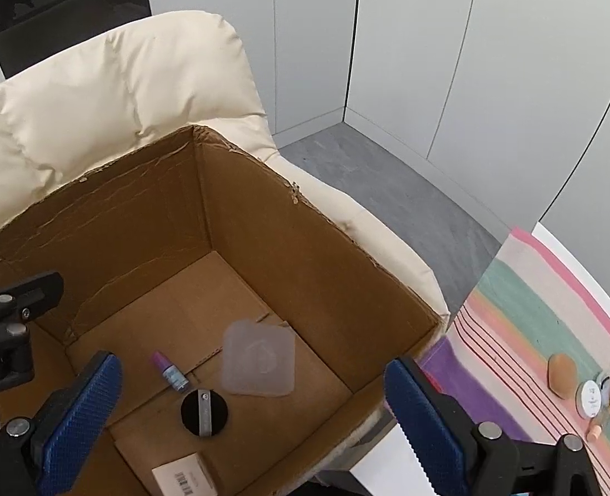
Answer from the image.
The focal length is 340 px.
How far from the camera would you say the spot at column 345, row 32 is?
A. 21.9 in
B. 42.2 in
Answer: B.
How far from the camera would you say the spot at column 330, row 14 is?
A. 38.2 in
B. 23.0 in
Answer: A.
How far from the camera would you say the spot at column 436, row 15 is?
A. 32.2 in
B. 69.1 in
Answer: A.
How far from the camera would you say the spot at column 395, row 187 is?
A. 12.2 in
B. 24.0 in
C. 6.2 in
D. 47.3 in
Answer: D.
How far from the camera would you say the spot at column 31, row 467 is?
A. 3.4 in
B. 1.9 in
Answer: B.
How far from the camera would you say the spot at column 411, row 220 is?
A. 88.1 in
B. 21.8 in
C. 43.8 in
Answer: C.
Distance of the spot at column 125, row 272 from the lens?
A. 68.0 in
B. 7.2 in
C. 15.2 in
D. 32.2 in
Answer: C.
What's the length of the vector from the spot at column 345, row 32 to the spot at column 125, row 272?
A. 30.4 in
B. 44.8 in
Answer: B.
